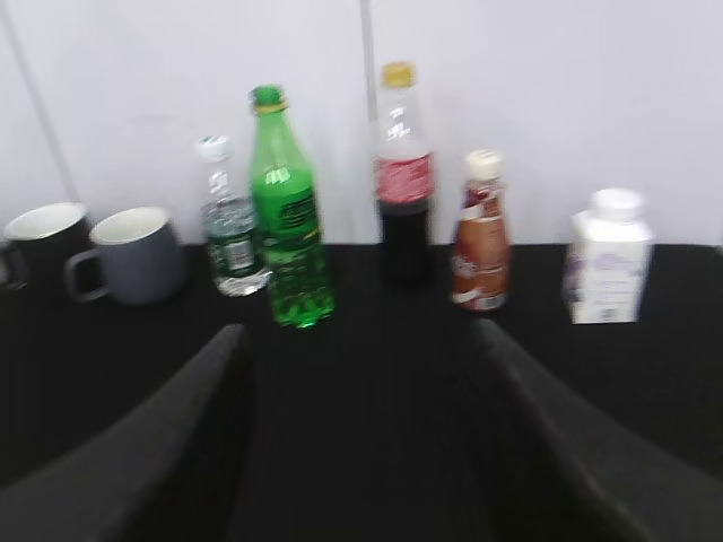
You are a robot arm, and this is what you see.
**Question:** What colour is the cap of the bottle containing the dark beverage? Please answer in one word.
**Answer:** Yellow

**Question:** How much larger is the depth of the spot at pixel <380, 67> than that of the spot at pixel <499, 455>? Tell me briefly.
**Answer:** Around 47.2 cm, I think.

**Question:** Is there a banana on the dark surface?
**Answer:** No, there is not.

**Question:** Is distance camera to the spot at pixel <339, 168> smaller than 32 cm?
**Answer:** No

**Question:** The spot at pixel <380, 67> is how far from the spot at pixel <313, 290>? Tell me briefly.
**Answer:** roughly 23.7 cm

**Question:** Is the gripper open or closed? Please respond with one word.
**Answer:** Open

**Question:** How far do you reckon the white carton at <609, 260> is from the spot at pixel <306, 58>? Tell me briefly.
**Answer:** It comes to 35.0 cm.

